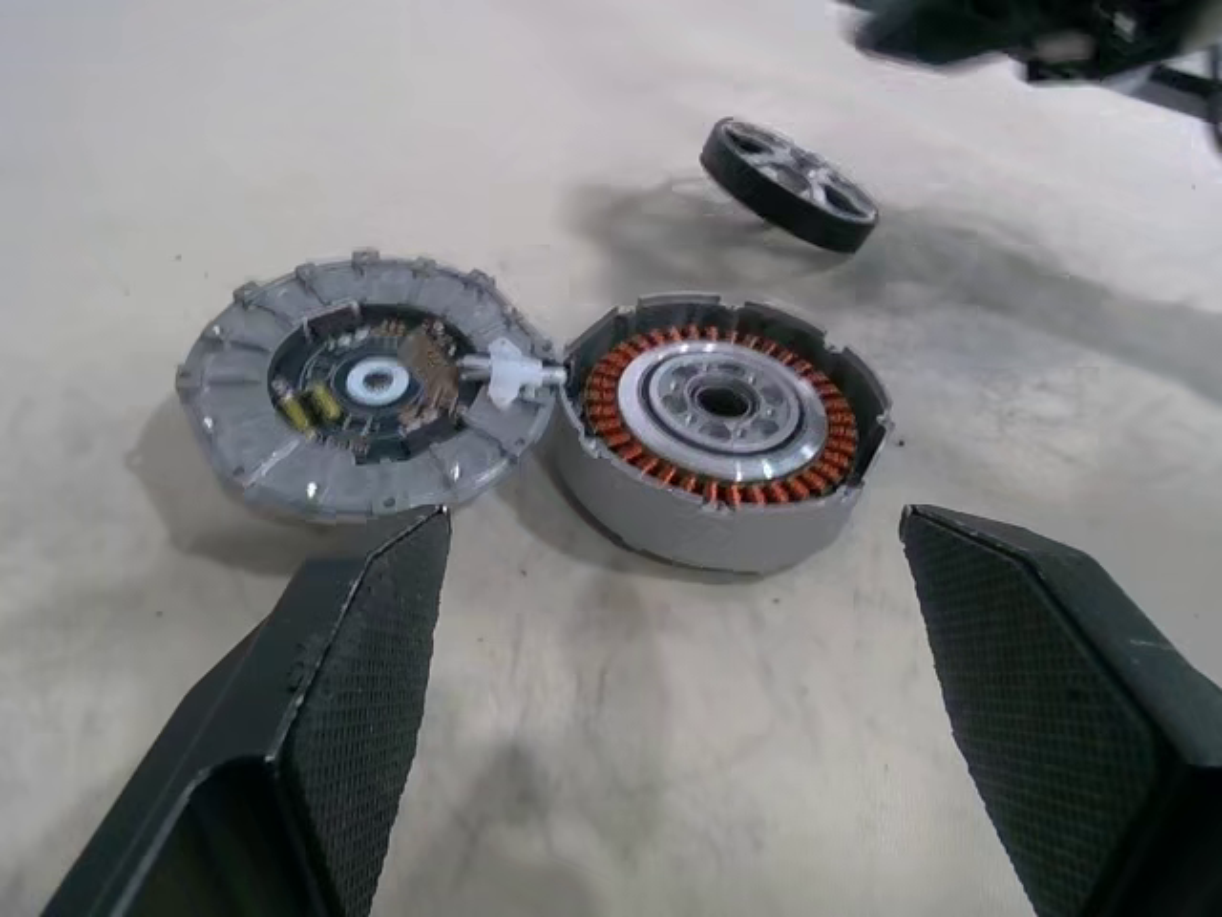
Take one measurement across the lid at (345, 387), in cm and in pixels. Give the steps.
Physical span ≈ 8.5 cm
Edge pixels: (190, 417), (550, 349)
Span in pixels = √((550 - 190)² + (417 - 349)²) = 366 px
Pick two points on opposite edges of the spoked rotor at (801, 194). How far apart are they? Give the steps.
Physical span ≈ 7.4 cm
Edge pixels: (707, 137), (867, 234)
Span in pixels = √((867 - 707)² + (234 - 137)²) = 187 px
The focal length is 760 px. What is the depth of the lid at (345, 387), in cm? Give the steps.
Distance = focal length · physical span / span in pixels = 760 · 8.5 / 366 = 17.7 cm
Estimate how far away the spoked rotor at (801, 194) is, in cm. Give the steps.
Distance = focal length · physical span / span in pixels = 760 · 7.4 / 187 = 30.1 cm
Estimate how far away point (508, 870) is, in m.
0.139
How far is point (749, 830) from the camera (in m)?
0.148
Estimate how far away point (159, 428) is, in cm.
20.3
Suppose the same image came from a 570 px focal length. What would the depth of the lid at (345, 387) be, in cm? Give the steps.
Distance = focal length · physical span / span in pixels = 570 · 8.5 / 366 = 13.2 cm
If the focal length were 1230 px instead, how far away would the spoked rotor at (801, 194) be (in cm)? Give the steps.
Distance = focal length · physical span / span in pixels = 1230 · 7.4 / 187 = 48.7 cm
